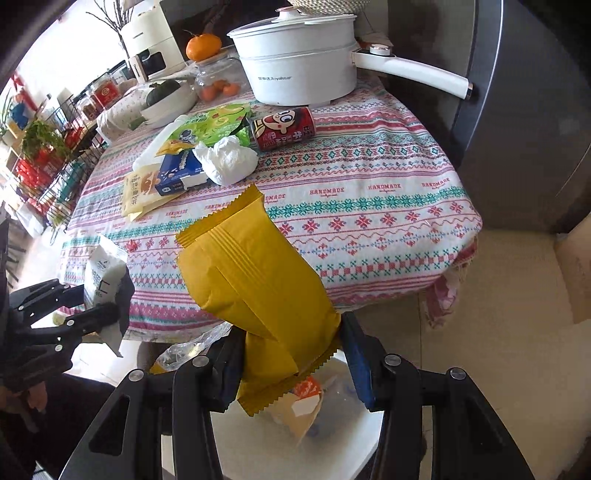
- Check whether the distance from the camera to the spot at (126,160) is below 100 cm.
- Yes.
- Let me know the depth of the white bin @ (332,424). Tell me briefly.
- 30.7 cm, roughly.
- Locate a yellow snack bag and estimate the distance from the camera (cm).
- (254,280), 8.6 cm
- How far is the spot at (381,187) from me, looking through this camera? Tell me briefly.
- It's 24.6 cm away.
